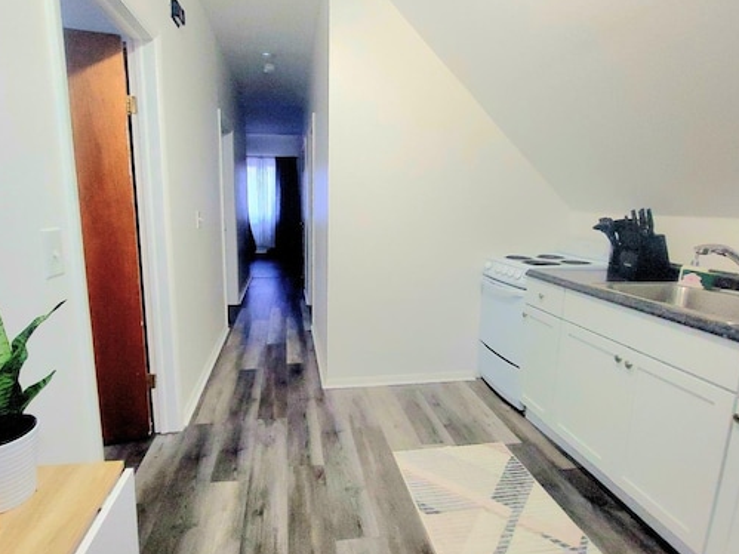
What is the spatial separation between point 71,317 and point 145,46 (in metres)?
1.42

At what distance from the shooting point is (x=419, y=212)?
2.70 m

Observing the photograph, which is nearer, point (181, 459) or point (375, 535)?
point (375, 535)

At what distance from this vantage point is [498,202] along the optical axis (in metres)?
2.82

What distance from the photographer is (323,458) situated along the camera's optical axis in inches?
79.2

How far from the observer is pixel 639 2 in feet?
4.92

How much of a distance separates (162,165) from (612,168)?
2.44m

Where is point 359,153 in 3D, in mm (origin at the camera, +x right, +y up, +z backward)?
(-81, 795, -2497)

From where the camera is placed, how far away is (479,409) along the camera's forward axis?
8.50ft

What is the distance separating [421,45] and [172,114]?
157 cm

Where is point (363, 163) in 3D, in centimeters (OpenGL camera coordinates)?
(-5, 73, -252)

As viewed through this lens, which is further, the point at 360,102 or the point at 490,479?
the point at 360,102

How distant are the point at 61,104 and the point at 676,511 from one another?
2.46m

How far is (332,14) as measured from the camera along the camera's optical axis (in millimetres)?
2282

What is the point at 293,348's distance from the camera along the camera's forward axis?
3.47 m

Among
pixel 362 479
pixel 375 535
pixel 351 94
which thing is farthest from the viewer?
pixel 351 94

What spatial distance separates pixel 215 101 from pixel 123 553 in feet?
10.8

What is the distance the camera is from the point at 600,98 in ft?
6.50

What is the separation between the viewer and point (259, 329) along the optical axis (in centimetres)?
391

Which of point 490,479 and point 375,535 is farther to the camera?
point 490,479

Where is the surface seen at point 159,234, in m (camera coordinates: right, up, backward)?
(-1.10, 0.22, -1.92)

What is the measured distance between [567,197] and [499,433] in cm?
168

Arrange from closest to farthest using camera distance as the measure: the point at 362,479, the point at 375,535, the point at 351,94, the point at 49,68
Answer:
the point at 49,68 < the point at 375,535 < the point at 362,479 < the point at 351,94
